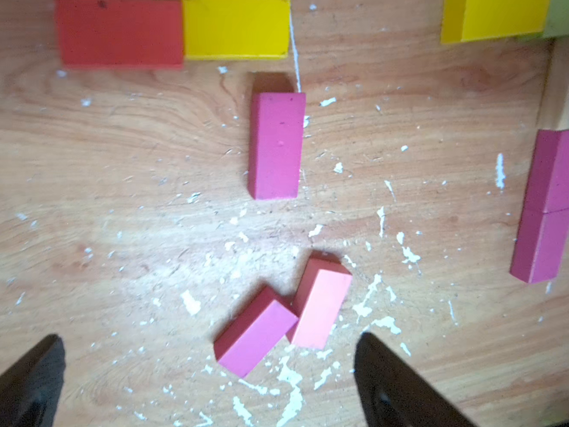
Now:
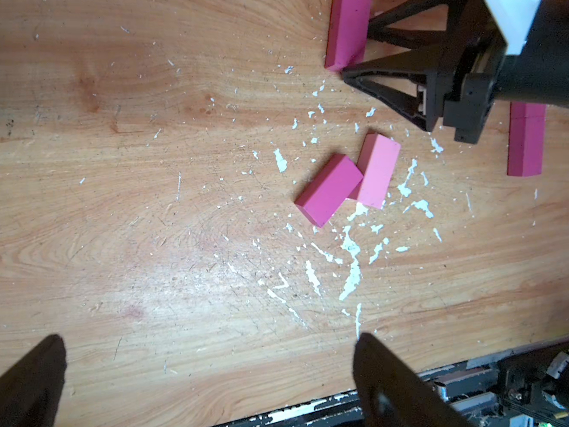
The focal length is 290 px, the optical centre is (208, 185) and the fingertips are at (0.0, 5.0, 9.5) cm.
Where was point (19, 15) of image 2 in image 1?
out of view
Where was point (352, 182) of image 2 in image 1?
[284, 325]
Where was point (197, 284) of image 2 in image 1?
out of view
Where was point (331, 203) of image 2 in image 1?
[258, 349]
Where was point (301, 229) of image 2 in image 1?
[225, 368]
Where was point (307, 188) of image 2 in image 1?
[229, 328]
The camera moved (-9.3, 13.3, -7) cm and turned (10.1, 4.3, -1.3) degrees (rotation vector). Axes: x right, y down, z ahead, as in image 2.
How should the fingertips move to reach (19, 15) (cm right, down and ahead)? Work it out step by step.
In image 1: out of view, so can't triangulate
Depth by eye ≈ 19.9 cm
Right of the camera ≈ -13.1 cm
Down from the camera ≈ -11.0 cm
Offset = (right, down, depth) - fingertips = (-13.1, -11.0, 19.9) - (0.0, 5.0, 9.5) = (-13.1, -16.0, 10.4) cm
Would the fingertips close on that exact spot? no
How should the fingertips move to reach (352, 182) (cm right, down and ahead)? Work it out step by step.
In image 1: (284, 325)
Lens distortion: small
Without the rotation = (284, 325) rotated by (-10.1, -4.3, 1.3) degrees = (264, 393)
Parallax in y = 393 - 182 = 211 px
Pixels from centre = 393 - 185 = 208 px
Depth = (focal length · move down - pixels from centre · move ahead) / parallax = (290 · 13.3 - 208 · (-7)) / 211 = (3857 - (-1456)) / 211 = 5313 / 211 = 25.2 cm
Right of the camera = (x - centre x) · depth / focal length = (352 - 208) · 25.2 / 290 = 12.5 cm
Down from the camera = (y - centre y) · depth / focal length = (182 - 185) · 25.2 / 290 = -0.3 cm
Offset = (right, down, depth) - fingertips = (12.5, -0.3, 25.2) - (0.0, 5.0, 9.5) = (12.5, -5.3, 15.7) cm
Would the fingertips close on that exact spot? no
